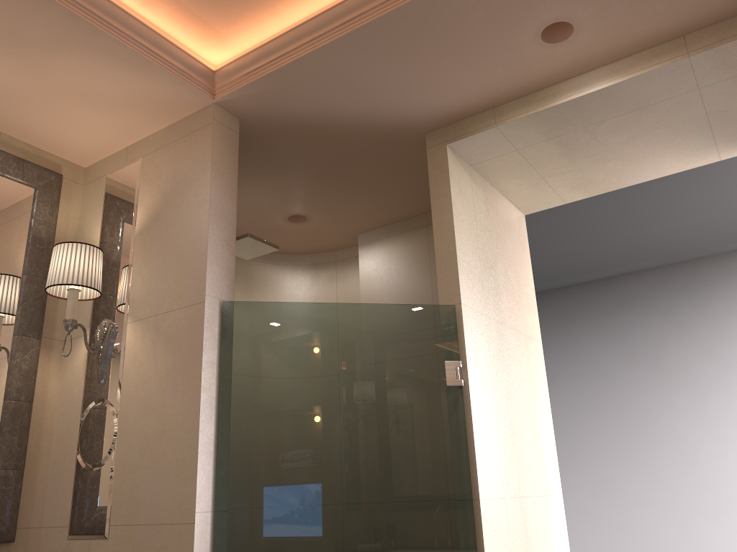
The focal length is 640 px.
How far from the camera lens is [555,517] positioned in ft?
8.14

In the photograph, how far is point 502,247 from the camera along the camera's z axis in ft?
8.68

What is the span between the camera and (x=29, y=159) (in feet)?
7.84

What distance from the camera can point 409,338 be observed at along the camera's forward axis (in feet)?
19.0

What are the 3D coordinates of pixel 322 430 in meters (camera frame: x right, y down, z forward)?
(-0.39, 1.32, 5.41)

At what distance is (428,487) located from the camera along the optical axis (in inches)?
205

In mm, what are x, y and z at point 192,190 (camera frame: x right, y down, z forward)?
(-592, -289, 2147)

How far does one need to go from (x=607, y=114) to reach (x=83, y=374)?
2045mm

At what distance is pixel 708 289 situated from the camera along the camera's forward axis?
4.28m

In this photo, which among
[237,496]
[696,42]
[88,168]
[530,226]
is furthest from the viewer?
[237,496]

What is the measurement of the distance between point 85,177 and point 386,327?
142 inches

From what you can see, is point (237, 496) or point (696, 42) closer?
point (696, 42)

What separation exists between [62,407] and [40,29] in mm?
1249

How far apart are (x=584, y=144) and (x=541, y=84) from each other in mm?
363

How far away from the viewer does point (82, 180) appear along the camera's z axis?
2.56 metres

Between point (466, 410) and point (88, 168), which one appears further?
point (88, 168)

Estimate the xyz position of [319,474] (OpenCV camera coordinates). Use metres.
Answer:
(-0.40, 1.63, 5.24)

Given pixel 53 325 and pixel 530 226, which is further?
pixel 530 226

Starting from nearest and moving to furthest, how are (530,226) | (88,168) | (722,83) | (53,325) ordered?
(722,83), (53,325), (88,168), (530,226)

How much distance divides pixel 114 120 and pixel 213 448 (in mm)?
1230

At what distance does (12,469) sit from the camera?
2061mm

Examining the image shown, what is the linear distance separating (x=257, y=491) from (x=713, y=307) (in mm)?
3568

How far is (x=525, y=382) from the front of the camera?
8.27 feet
